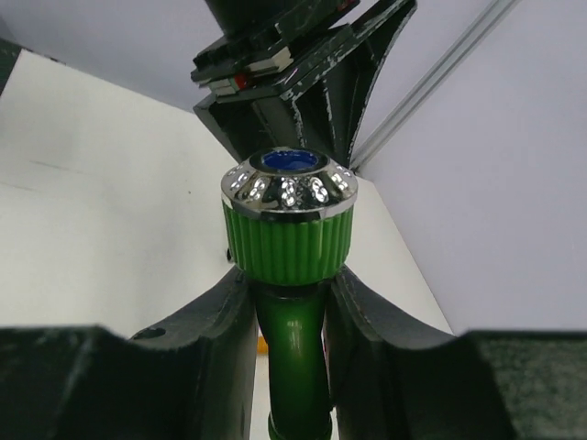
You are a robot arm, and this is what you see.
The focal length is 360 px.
true distance the spot at pixel (44, 84) to the green faucet near (292, 239): 0.517 meters
excess range of the spot at pixel (423, 200) relative to the green faucet near (292, 239): 0.646 meters
the spot at pixel (392, 45) distance from lens: 0.177 meters
depth of the spot at pixel (347, 118): 0.186 meters
direct distance the spot at pixel (264, 307)–the spot at pixel (392, 45): 0.145 meters
line length the spot at pixel (347, 118) to the spot at pixel (423, 200): 0.604 meters
measured depth of the spot at pixel (44, 84): 0.456 meters
